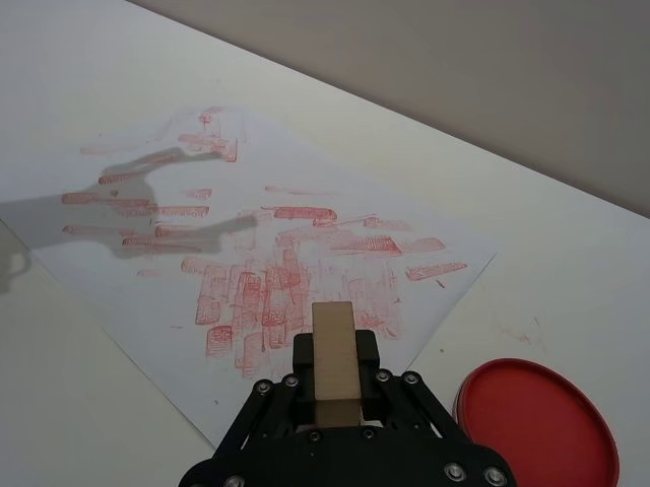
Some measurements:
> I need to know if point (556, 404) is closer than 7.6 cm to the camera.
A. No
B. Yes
A. No
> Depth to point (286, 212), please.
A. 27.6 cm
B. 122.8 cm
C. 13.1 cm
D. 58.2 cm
A. 27.6 cm
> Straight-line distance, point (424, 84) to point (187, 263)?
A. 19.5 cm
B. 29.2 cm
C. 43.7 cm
B. 29.2 cm
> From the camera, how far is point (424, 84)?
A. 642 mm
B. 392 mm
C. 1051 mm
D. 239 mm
B. 392 mm
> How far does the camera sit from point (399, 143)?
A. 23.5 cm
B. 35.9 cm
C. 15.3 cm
B. 35.9 cm
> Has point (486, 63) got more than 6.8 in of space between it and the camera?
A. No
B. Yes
B. Yes
